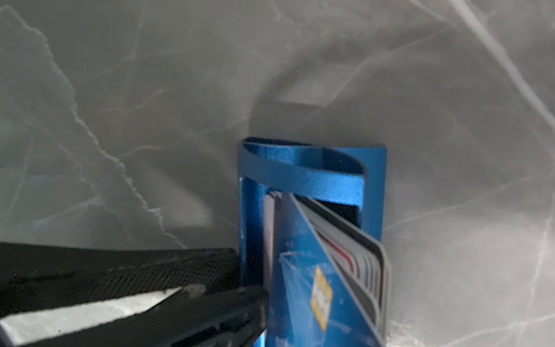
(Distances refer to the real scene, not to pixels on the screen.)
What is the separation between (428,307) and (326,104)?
70mm

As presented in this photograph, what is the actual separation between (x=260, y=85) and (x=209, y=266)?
0.179 ft

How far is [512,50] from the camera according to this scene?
11.9 cm

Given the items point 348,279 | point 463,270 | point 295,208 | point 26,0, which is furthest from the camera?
point 26,0

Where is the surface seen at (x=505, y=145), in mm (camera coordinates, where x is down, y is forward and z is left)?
(-8, 124, -69)

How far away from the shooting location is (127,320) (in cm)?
10.5

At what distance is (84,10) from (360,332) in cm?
12.7

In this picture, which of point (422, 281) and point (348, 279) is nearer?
point (348, 279)

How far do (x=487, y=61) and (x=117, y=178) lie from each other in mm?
124

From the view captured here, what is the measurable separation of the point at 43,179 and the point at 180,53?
67 mm

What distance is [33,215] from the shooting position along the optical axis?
0.576 ft

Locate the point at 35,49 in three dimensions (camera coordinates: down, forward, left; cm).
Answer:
(-3.6, 16.2, 7.4)

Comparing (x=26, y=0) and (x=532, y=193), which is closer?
(x=532, y=193)

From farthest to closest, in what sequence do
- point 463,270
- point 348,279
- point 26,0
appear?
point 26,0, point 463,270, point 348,279

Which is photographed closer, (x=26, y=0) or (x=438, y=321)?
(x=438, y=321)

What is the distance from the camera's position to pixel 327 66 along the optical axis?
0.444ft

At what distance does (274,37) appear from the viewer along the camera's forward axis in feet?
0.45

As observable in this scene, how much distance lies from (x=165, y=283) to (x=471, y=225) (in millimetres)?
93

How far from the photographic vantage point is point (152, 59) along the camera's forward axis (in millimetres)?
151

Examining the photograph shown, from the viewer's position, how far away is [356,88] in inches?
5.27

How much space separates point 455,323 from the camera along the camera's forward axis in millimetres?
137

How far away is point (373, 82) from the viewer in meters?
0.13

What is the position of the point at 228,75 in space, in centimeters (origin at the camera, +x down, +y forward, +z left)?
(-2.8, 14.5, 1.3)
